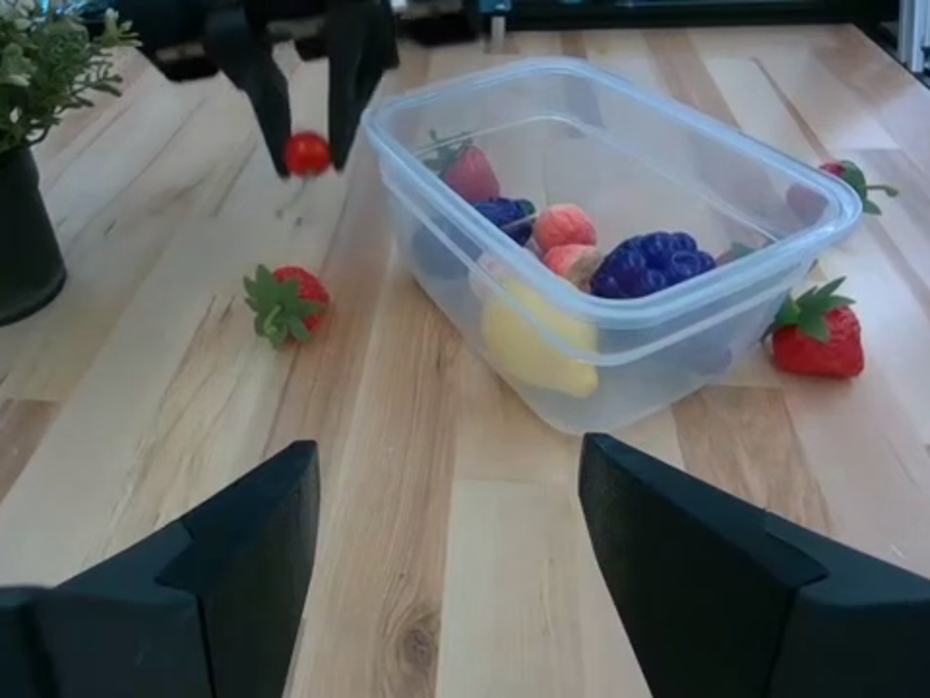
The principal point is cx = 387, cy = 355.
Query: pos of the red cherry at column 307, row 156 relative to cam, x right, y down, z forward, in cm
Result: (-4.1, -10.1, 31.6)
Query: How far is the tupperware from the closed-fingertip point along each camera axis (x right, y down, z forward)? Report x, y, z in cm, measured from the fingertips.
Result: (9.0, -12.4, 20.0)
